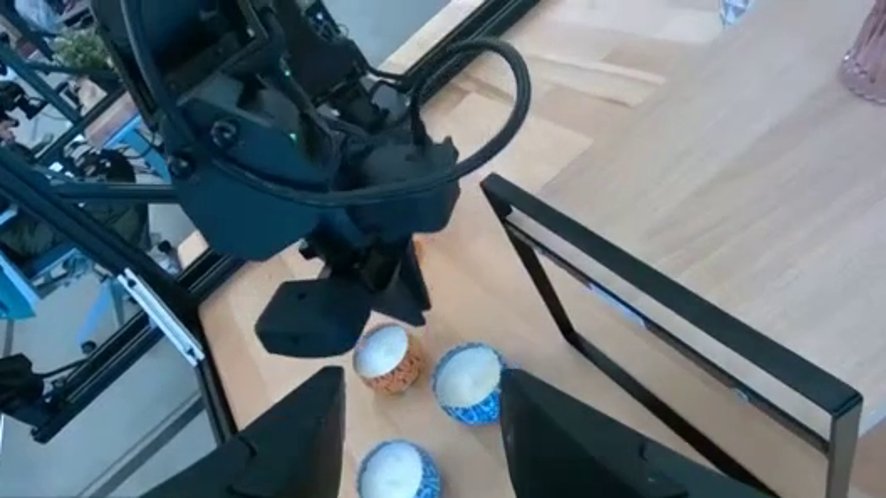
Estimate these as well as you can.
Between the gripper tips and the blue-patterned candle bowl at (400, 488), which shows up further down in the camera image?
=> the blue-patterned candle bowl at (400, 488)
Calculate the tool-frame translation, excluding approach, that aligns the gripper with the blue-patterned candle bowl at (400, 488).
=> 0.6 cm right, 21.4 cm down
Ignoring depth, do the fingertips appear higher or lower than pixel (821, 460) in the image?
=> higher
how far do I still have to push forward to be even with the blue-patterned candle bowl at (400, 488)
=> 22.9 cm
